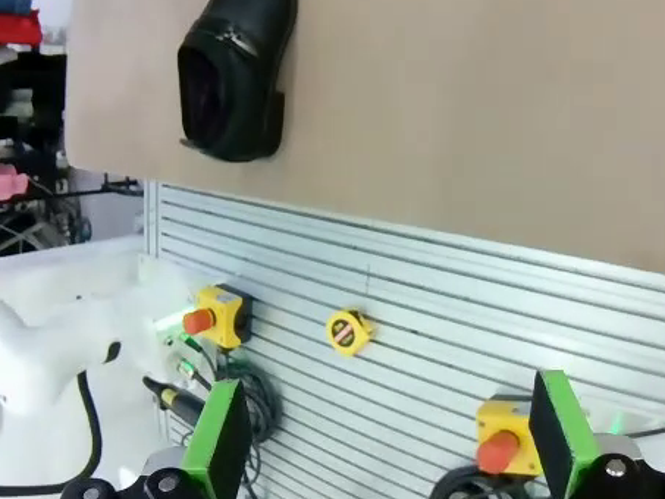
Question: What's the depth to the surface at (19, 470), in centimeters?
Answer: The surface at (19, 470) sits about 164.8 centimeters away.

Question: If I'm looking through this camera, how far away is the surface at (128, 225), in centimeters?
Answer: I'd say 249.9 centimeters.

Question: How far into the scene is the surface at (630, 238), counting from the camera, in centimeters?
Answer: Depth: 36.5 centimeters.

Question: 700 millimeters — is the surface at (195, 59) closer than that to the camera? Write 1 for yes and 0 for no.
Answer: 1

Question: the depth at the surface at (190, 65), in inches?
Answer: It's roughly 20.0 inches from the lens.

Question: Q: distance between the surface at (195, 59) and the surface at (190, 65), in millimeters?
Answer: 11 millimeters

